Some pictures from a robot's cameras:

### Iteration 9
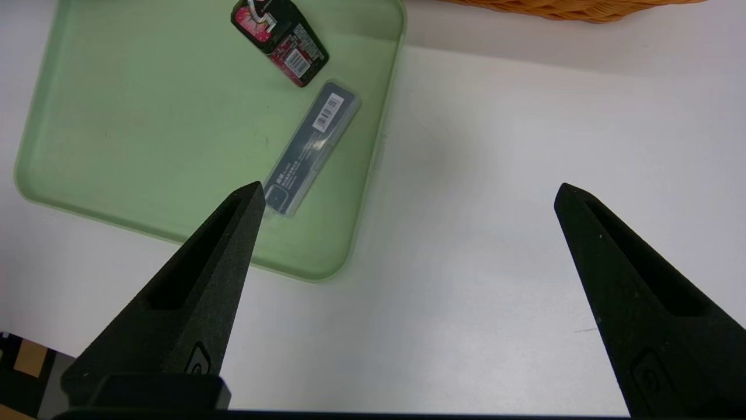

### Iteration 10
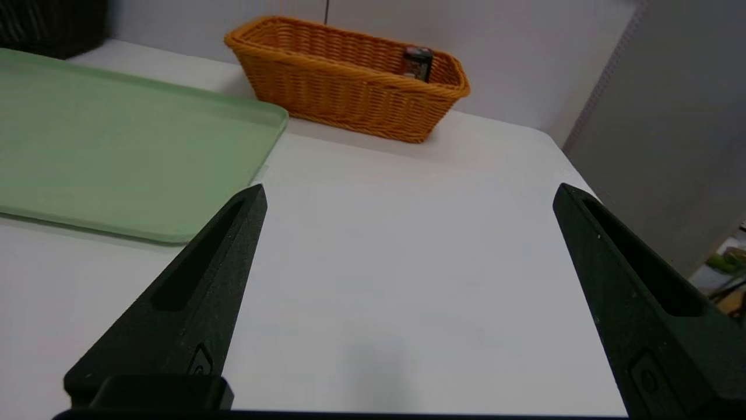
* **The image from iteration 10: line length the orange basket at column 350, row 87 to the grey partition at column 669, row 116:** 24 inches
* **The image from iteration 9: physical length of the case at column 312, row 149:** 5 inches
